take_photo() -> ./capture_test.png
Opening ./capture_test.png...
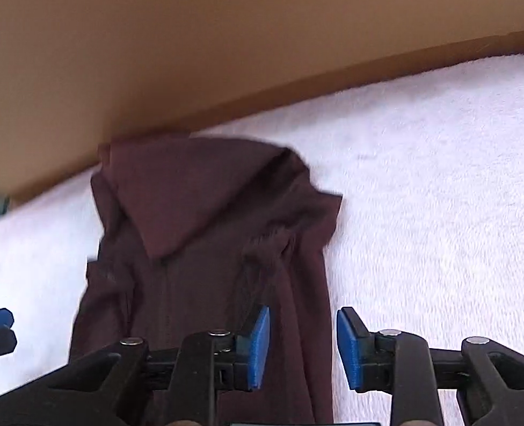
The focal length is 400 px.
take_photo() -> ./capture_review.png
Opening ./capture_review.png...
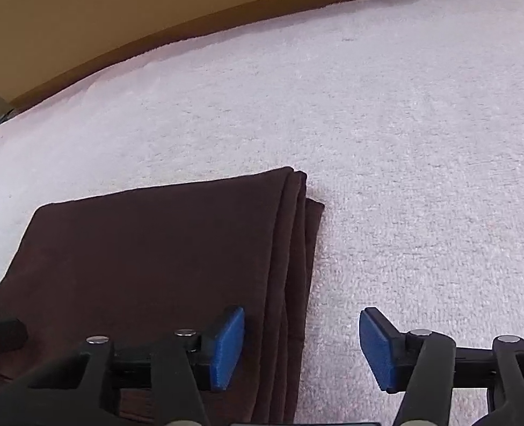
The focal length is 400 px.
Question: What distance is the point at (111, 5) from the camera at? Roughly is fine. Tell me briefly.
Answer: The depth is 34 cm.

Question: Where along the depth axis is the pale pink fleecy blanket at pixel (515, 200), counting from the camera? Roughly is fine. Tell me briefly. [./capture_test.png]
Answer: I'd estimate 21 cm.

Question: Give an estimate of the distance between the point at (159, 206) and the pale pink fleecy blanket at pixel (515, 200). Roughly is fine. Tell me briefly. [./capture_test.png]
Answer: Roughly 26 cm in a straight line.

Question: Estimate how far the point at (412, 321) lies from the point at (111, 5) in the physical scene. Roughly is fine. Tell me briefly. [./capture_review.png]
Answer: approx 37 cm

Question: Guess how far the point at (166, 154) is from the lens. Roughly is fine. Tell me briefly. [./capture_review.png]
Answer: Its depth is about 31 cm.

